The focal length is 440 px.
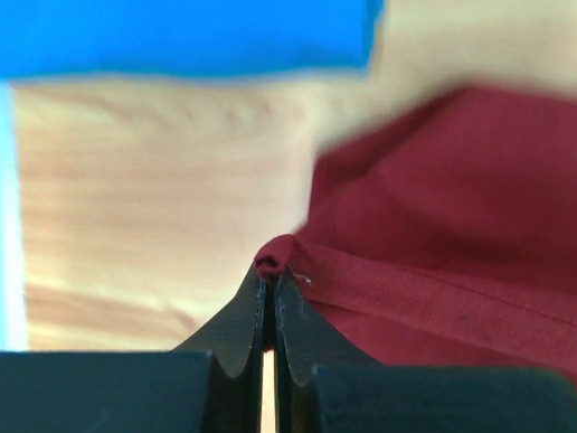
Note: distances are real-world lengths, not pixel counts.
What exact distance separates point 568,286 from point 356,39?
0.147 metres

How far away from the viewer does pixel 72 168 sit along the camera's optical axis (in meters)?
0.248

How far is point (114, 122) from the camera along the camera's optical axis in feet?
0.785

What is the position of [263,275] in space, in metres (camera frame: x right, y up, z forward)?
(-0.008, -0.018, 0.132)

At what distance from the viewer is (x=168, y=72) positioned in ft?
0.598

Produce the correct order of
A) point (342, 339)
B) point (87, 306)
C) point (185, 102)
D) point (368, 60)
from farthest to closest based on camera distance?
point (87, 306), point (185, 102), point (368, 60), point (342, 339)

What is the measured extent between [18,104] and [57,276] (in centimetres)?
10.5

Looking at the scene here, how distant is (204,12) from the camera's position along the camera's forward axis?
16.5 centimetres

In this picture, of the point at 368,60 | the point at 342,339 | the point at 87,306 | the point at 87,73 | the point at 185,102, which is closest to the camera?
the point at 342,339

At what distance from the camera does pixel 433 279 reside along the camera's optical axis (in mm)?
203

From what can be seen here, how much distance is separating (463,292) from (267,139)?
4.68 inches

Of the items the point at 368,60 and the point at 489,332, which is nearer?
the point at 368,60

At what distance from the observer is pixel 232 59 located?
172 millimetres

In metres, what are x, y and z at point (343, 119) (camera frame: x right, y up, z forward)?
(0.027, 0.047, 0.213)

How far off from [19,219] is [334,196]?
19.4cm

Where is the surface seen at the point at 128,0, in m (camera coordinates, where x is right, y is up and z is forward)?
(-0.063, 0.085, 0.169)

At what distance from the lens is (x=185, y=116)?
23.0 cm

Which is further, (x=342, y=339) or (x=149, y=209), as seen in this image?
(x=149, y=209)

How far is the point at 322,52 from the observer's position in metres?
0.166

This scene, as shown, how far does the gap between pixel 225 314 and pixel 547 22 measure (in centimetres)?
18.7

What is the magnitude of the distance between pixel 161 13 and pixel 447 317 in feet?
0.594

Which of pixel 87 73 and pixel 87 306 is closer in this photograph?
pixel 87 73

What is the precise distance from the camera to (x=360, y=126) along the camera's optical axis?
0.694ft
